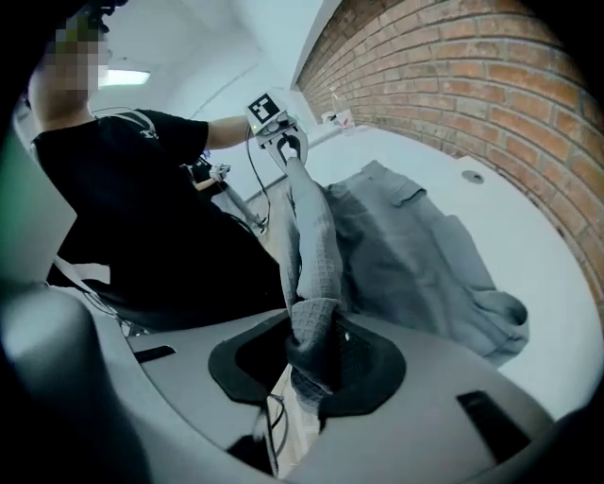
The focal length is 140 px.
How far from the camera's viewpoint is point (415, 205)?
26.8cm

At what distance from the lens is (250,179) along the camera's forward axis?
2.965 m

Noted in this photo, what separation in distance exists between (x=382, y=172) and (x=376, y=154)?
18.6 cm

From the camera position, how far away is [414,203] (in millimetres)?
272

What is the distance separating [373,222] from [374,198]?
0.083 m

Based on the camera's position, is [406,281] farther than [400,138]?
No

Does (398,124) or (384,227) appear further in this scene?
(398,124)

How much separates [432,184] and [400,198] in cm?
11.1

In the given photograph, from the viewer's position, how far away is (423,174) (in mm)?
317

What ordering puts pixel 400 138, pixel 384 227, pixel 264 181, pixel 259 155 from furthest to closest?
pixel 264 181 → pixel 259 155 → pixel 400 138 → pixel 384 227

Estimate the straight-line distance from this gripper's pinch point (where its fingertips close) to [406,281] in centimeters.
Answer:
18.8

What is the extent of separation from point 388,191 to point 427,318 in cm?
29.7

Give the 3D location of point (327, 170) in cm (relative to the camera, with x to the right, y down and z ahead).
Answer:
(7.8, -32.4, 60.3)

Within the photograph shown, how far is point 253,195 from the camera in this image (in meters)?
3.250

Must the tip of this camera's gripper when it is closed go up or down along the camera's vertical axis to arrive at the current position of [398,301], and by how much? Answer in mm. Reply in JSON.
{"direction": "down", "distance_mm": 38}

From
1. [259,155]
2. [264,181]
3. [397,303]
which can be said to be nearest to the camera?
[397,303]

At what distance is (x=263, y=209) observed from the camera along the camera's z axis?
8.800ft

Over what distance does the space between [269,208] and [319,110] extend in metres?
1.813

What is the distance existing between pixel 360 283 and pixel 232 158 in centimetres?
347.4

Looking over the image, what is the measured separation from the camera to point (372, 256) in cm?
25.3

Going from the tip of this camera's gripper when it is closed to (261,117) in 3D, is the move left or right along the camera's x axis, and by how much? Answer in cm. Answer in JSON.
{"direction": "left", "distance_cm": 9.4}

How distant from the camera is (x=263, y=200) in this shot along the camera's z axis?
9.609 ft

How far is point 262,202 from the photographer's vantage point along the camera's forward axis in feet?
9.526

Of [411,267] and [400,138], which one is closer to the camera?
[411,267]

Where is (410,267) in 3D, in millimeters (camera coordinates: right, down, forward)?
(168, 42, 208)

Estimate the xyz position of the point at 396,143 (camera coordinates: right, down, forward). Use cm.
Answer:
(37.4, -42.5, 48.3)

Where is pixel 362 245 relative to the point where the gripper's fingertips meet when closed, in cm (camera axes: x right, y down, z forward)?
(11.4, -4.6, 17.0)
